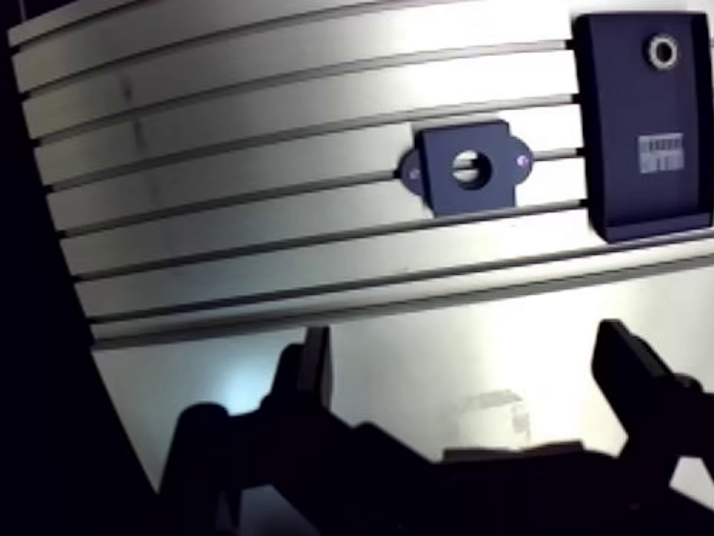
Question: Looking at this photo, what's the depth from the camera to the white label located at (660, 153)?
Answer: 17.9 in.

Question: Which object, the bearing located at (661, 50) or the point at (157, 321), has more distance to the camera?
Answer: The point at (157, 321).

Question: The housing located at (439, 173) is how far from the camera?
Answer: 17.8 in.

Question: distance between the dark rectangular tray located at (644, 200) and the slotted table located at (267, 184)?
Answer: 14.1 in.

